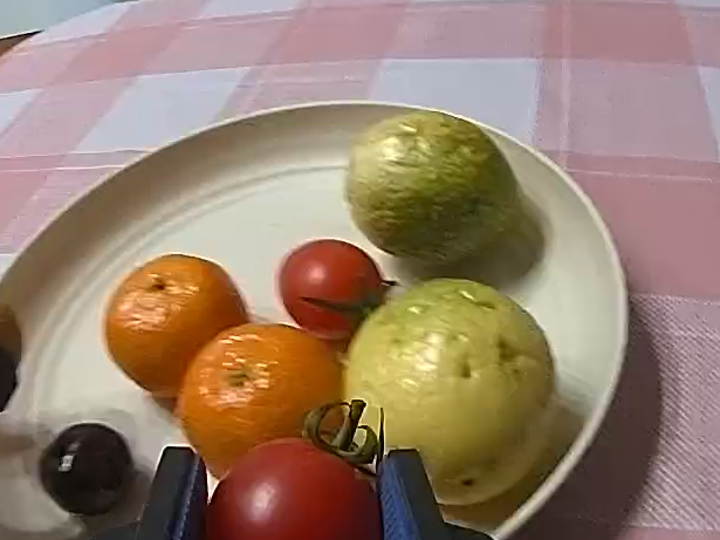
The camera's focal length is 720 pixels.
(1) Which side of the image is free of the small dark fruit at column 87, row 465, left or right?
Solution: right
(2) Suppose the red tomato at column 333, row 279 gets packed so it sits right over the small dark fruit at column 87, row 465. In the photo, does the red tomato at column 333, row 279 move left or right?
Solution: left
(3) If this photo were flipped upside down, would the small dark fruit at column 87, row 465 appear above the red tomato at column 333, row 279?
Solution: yes
